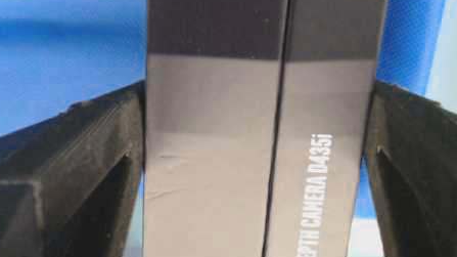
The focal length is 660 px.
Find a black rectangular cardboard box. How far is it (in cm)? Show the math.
Location: (272, 79)
Edges: (147, 64), (375, 68)
Size in the image = sqrt((375 - 147)^2 + (68 - 64)^2) = 228 px
True size ≈ 4.8 cm
Distance from the camera = focal length * true size / size in the image = 660 * 4.8 / 228 = 13.9 cm
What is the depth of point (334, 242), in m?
0.160
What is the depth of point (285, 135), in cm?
14.7
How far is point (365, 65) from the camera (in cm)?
14.0
